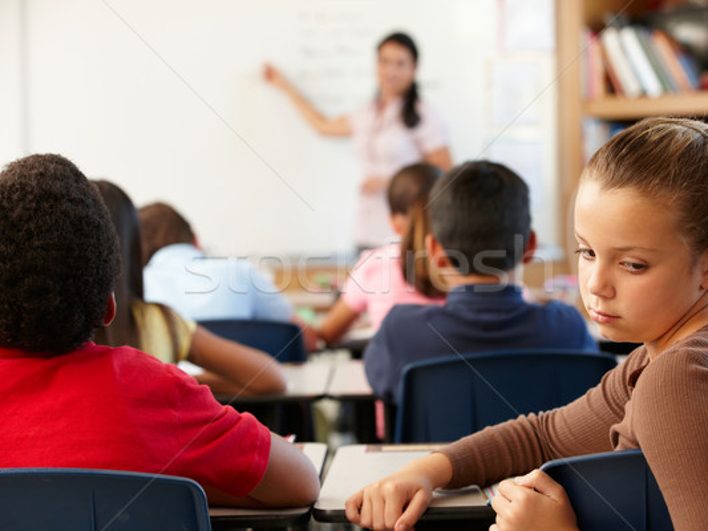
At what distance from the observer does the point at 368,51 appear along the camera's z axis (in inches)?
190

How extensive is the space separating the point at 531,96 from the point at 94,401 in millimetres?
4192

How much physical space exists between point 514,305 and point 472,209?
0.86 feet

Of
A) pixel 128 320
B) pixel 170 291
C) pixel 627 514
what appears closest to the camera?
pixel 627 514

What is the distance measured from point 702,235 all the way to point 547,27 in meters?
4.10

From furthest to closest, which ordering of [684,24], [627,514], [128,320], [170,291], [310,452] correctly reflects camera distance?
[684,24] → [170,291] → [128,320] → [310,452] → [627,514]

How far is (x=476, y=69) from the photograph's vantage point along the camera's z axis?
4.86 m

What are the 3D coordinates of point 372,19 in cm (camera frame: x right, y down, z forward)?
(10, -134, 481)

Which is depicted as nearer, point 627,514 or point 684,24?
point 627,514

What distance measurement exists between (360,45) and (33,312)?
401 centimetres

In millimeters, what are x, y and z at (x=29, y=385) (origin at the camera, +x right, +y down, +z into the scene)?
(-380, 141, 1042)

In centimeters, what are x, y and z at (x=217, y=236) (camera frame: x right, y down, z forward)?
(-74, -16, 481)

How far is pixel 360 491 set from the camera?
113 centimetres

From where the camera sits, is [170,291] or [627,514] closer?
[627,514]

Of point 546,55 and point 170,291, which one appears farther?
point 546,55

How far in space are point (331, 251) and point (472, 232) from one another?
9.40ft

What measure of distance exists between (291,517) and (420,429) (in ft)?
2.40

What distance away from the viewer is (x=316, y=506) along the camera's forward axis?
1.16 meters

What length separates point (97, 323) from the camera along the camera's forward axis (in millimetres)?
1103

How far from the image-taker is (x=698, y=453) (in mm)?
830

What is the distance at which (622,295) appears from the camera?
98 cm

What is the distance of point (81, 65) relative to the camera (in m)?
4.77

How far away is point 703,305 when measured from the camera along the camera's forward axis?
100 centimetres
